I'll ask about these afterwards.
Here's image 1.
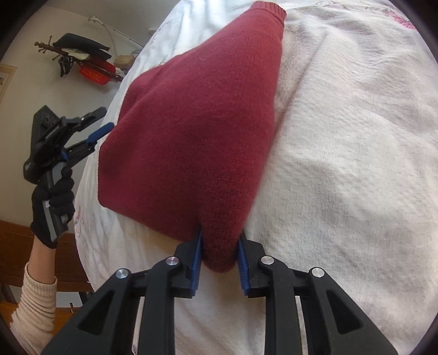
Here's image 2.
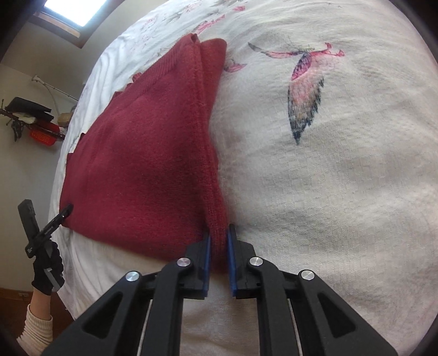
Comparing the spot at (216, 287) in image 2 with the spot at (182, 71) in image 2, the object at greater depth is the spot at (182, 71) in image 2.
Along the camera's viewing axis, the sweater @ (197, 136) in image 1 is 110 mm out.
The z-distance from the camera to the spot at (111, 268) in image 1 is 248 mm.
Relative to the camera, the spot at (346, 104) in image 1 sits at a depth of 92 mm.
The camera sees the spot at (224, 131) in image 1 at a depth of 101 mm.
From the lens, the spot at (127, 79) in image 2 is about 329 mm away.
